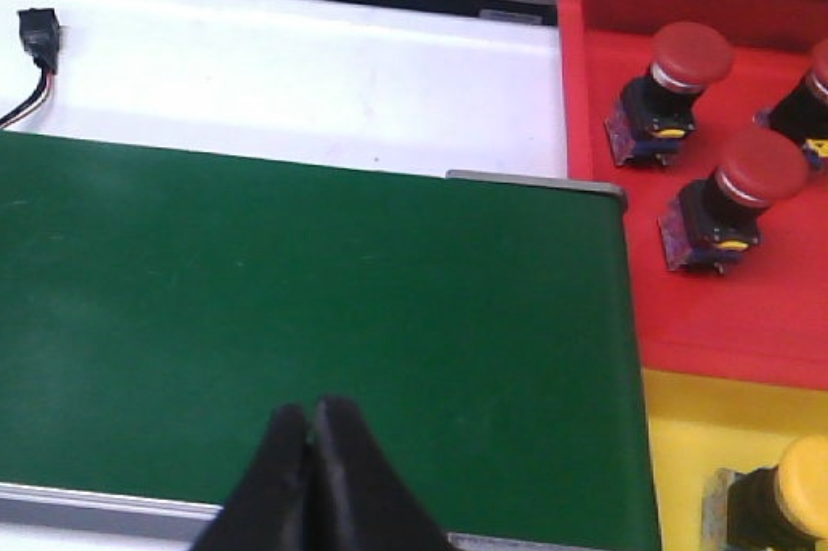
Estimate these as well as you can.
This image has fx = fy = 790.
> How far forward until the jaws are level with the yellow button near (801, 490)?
13.2 centimeters.
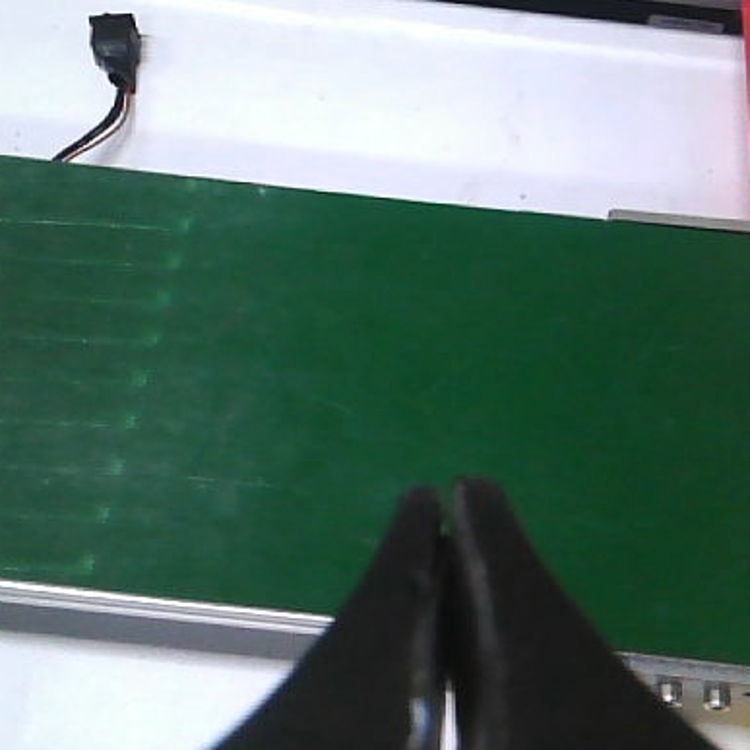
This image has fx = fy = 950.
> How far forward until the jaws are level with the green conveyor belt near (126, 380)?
17.5 centimeters.
